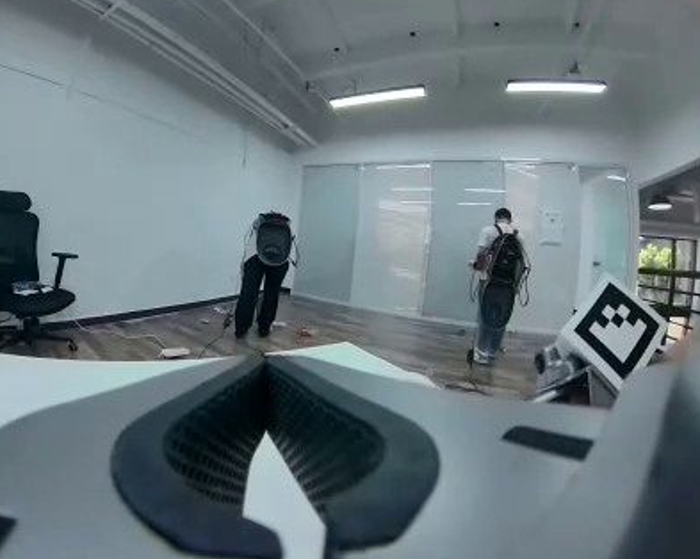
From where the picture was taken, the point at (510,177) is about 383 centimeters away.
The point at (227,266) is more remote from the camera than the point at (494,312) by 83 centimeters.
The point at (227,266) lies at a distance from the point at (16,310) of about 275 centimeters.
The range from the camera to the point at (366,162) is 440 centimeters.
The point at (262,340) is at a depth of 262 centimeters.
